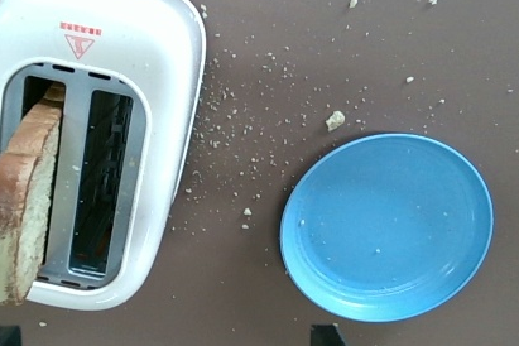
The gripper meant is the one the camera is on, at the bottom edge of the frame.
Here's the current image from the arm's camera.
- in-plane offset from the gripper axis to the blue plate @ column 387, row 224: Right 19 centimeters; down 4 centimeters.
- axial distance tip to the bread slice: 8 centimeters.
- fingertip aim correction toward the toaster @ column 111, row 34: Left 4 centimeters; up 12 centimeters.
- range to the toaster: 28 centimeters.
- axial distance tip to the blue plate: 31 centimeters.
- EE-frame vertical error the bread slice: Up 3 centimeters.
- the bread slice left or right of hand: Left.
